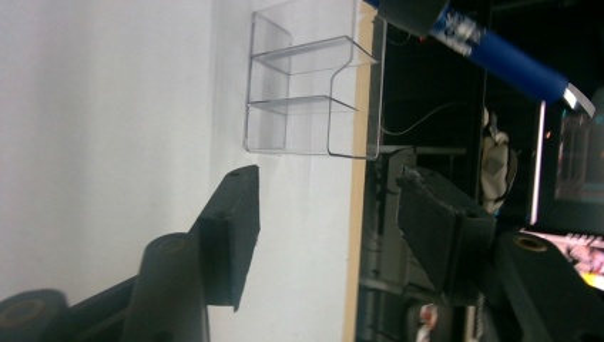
| the spot at (114, 20) distance from lens | 7.2 in |
| the spot at (240, 54) camera distance | 10.5 in |
| the spot at (114, 20) → the spot at (157, 39) length | 1.1 in |
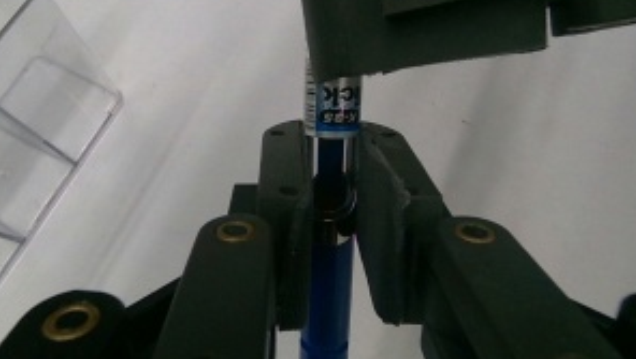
| the spot at (33, 327) distance from lens | 2.3 in |
| the spot at (168, 269) camera distance | 8.3 in |
| the spot at (168, 269) → the spot at (37, 31) length | 4.4 in |
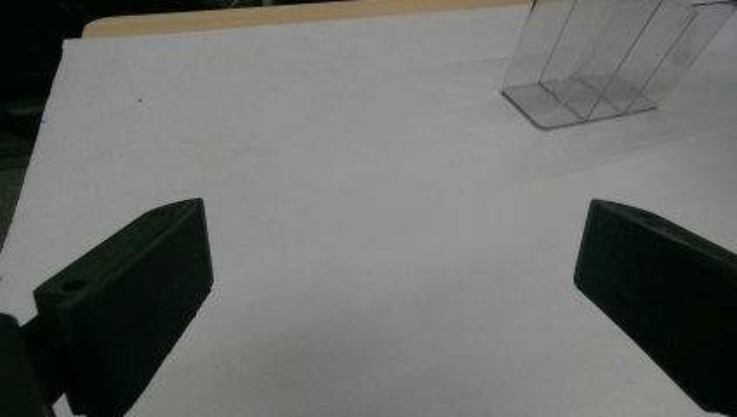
| the spot at (433, 218) distance from lens | 8.7 in |
| the spot at (369, 344) camera distance | 6.7 in |
| the spot at (433, 218) → the spot at (640, 393) length | 4.9 in |
